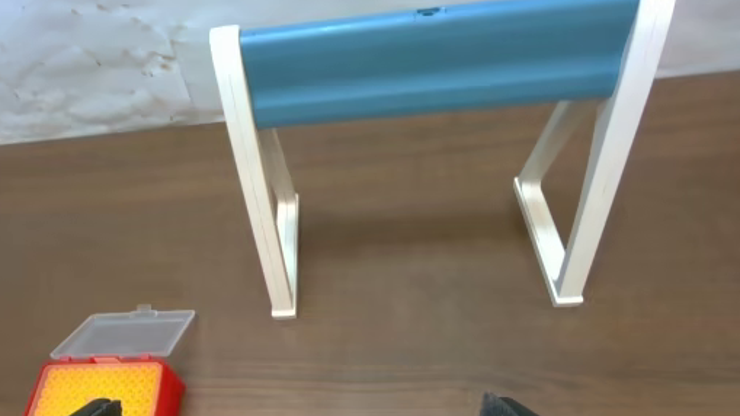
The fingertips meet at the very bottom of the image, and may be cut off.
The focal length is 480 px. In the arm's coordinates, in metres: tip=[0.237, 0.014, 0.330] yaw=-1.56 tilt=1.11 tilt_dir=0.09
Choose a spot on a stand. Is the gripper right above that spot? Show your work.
Stand: at (435, 54)
Spot straight below the gripper: below the picture
Gap right in the picture ≈ 0.071 m
Gap up in the picture ≈ 0.269 m
Picture right, in the arm's axes = (cos(yaw), sin(yaw)) = (cos(-1.56), sin(-1.56)) = (0.011, -1.000)
Picture up, in the arm's axes = (-sin(yaw), cos(yaw)) = (1.000, 0.011)
Move = gap right · picture right + gap up · picture up = 0.071 · (0.011, -1.000) + 0.269 · (1.000, 0.011) = (0.270, -0.068) m
New position = tip + move = (0.237, 0.014) + (0.270, -0.068) = (0.507, -0.054) m
Distance to move = √(0.270² + (-0.068)²) = 0.278 m
Lined up (within 0.02 m)? 0.278 ≥ 0.02, so no
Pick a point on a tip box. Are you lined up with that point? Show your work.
Tip box: at (98, 383)
Spot straight below the gripper: below the picture
Gap right in the picture ≈ -0.234 m
Gap up in the picture ≈ 0.115 m
Picture right, in the arm's axes = (cos(yaw), sin(yaw)) = (cos(-1.56), sin(-1.56)) = (0.011, -1.000)
Picture up, in the arm's axes = (-sin(yaw), cos(yaw)) = (1.000, 0.011)
Move = gap right · picture right + gap up · picture up = -0.234 · (0.011, -1.000) + 0.115 · (1.000, 0.011) = (0.112, 0.235) m
New position = tip + move = (0.237, 0.014) + (0.112, 0.235) = (0.349, 0.249) m
Distance to move = √(0.112² + 0.235²) = 0.260 m
Lined up (within 0.02 m)? 0.260 ≥ 0.02, so no
